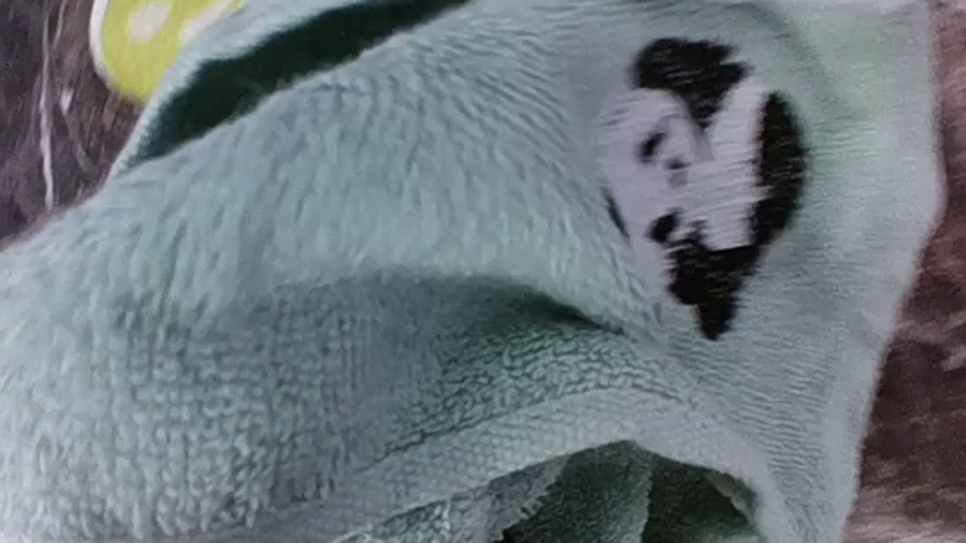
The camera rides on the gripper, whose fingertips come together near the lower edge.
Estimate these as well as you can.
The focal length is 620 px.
Q: how much distance between gripper fingers and the towel at (529,216)
A: 53 millimetres
